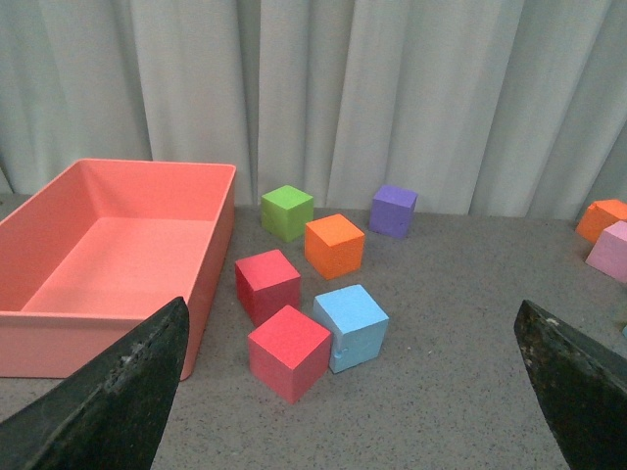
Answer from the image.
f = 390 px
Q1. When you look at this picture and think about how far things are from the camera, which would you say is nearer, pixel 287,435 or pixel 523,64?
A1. pixel 287,435

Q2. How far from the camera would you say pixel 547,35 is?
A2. 573 millimeters

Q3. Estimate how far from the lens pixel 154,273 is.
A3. 537 millimeters

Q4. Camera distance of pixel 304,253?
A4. 596 millimeters

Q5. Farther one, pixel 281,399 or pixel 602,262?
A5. pixel 602,262

